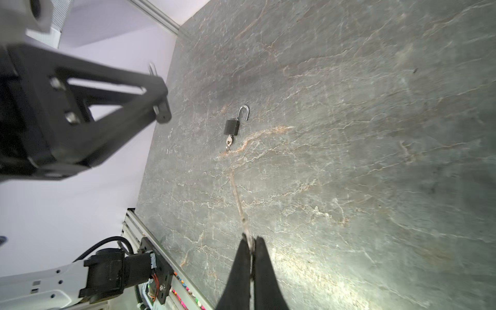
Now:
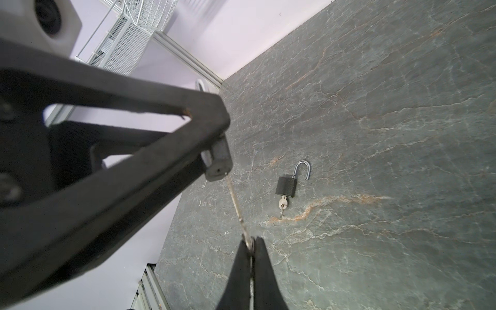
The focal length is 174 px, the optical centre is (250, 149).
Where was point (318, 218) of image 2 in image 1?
[251, 147]
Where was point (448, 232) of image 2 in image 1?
[316, 144]
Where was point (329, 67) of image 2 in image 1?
[269, 17]
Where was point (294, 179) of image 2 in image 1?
[237, 121]
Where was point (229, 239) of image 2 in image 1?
[192, 175]
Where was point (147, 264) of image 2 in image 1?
[128, 209]
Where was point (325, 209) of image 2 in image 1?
[256, 141]
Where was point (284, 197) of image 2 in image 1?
[229, 136]
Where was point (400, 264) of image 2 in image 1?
[291, 167]
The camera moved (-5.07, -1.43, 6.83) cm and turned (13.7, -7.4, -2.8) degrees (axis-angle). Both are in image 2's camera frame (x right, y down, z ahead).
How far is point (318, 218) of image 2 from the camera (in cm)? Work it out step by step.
In image 1: (251, 147)
Lens distortion: small
Corrected for the turn = (251, 147) rotated by (-13.7, 7.4, 2.8) degrees = (273, 190)
Shift in x = 273 - 318 = -45 px
Pixels from centre = 273 - 250 = 23 px
Depth = (focal length * move right - pixels from centre * move ahead) / shift = (174 * (-5.07) - 23 * 6.83) / (-45) = (-882.18 - 157.09) / (-45) = -1039.27 / (-45) = 23.1 cm
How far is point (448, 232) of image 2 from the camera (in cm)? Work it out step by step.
In image 1: (316, 144)
Lens distortion: small
Corrected for the turn = (316, 144) rotated by (-13.7, 7.4, 2.8) degrees = (344, 191)
Shift in x = 344 - 448 = -104 px
Pixels from centre = 344 - 250 = 94 px
Depth = (focal length * move right - pixels from centre * move ahead) / shift = (174 * (-5.07) - 94 * 6.83) / (-104) = (-882.18 - 642.02) / (-104) = -1524.2 / (-104) = 14.7 cm
